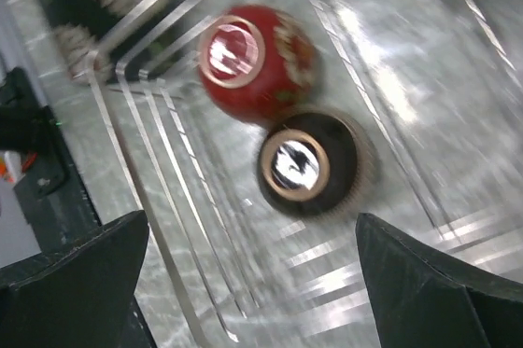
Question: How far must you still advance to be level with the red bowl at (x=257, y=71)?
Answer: Estimated 7.2 inches.

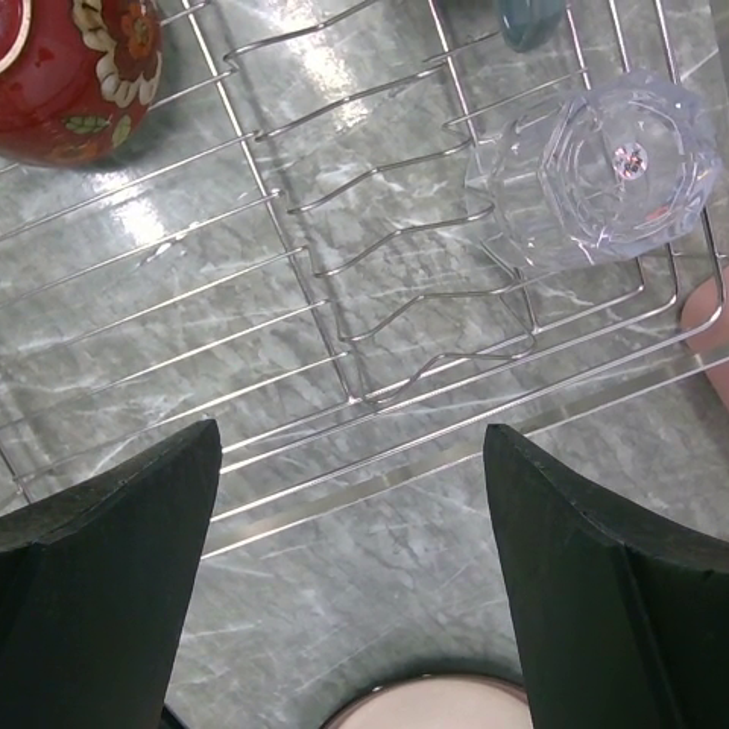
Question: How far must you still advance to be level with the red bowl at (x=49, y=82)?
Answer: Estimated 5.9 inches.

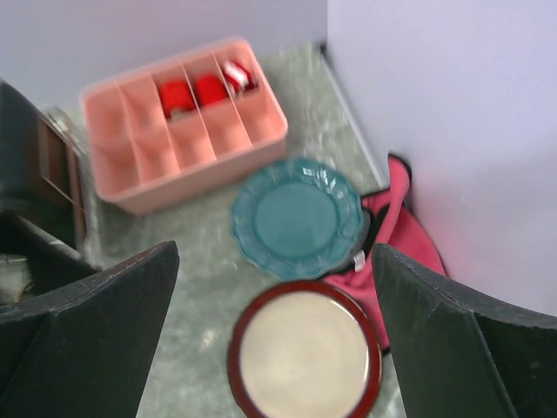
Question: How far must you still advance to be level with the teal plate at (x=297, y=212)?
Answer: Estimated 10.4 inches.

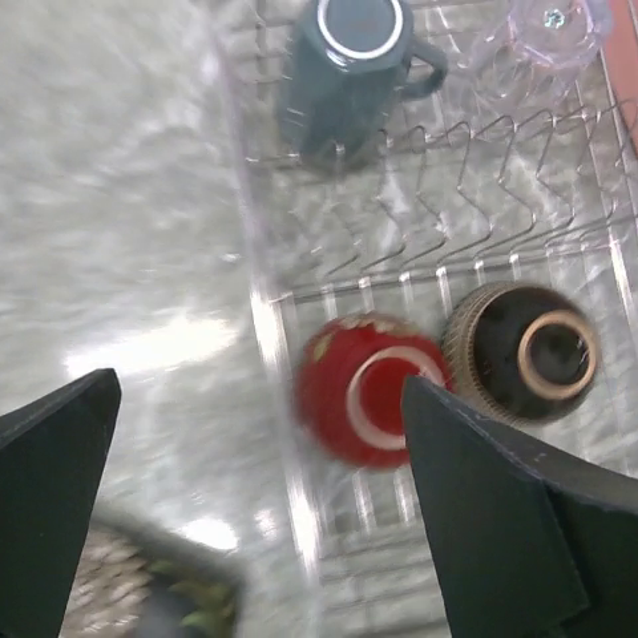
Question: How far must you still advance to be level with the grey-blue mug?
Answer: Estimated 8.5 inches.

